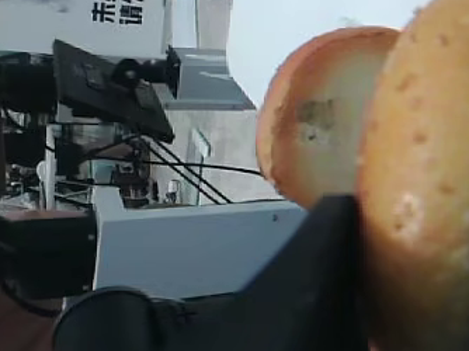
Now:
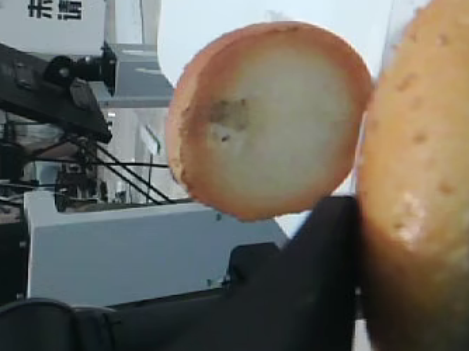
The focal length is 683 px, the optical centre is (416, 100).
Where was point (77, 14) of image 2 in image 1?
[138, 19]
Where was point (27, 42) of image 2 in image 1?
[93, 45]
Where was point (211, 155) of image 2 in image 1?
[298, 152]
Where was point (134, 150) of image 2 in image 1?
[186, 152]
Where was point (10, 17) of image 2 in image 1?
[75, 21]
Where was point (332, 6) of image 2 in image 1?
[407, 13]
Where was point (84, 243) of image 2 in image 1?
[148, 239]
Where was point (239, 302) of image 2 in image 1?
on the gripper
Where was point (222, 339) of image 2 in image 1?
on the gripper
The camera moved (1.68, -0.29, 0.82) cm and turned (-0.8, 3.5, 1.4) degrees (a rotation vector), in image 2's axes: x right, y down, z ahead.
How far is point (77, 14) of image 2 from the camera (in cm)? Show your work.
In image 1: (138, 19)
Lens distortion: small
Without the rotation = (138, 19) rotated by (0.8, -3.5, -1.4) degrees = (85, 14)
Parallax in x = 85 - 77 = 8 px, too small to triangulate
Depth ≈ 234.4 cm
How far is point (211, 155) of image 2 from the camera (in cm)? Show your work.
In image 1: (298, 152)
Lens distortion: small
Without the rotation = (298, 152) rotated by (0.8, -3.5, -1.4) degrees = (256, 146)
Parallax in x = 256 - 211 = 45 px
Pixels from centre = 256 - 416 = -160 px
Depth = (focal length · move right - pixels from centre · move ahead) / parallax = (683 · 1.68 - (-160) · 0.82) / 45 = (1147.44 - (-131.2)) / 45 = 1278.64 / 45 = 28.4 cm
